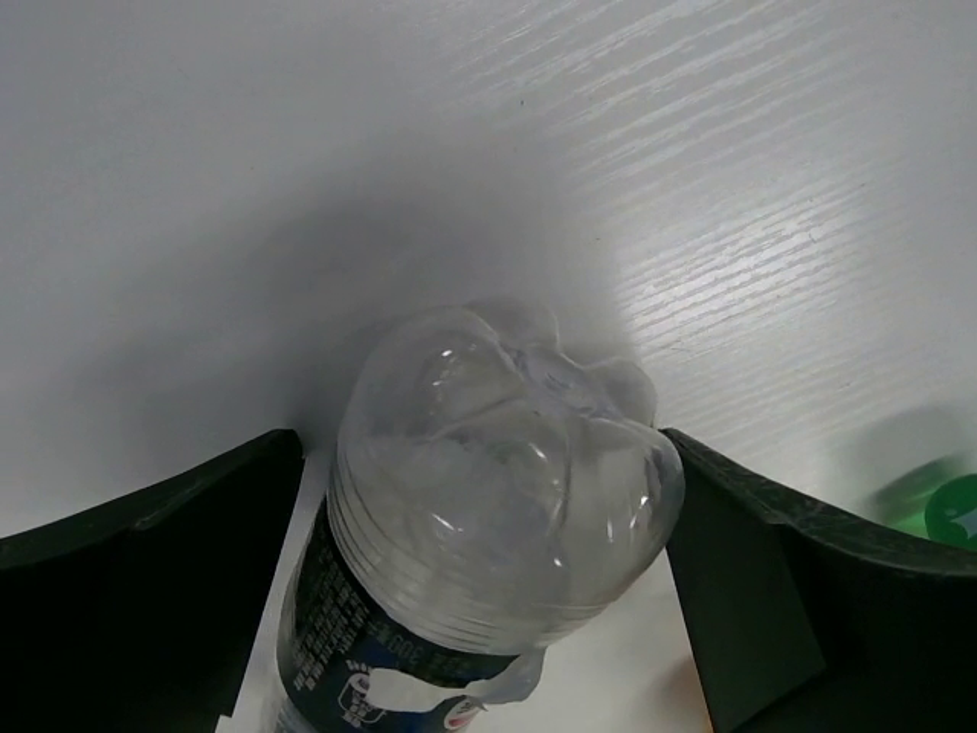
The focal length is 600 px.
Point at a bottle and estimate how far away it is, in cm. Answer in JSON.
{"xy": [507, 484], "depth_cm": 10.3}
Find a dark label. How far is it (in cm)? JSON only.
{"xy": [338, 634], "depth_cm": 11.4}
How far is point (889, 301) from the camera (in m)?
0.142
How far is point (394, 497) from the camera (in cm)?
10.5
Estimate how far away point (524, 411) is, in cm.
11.1
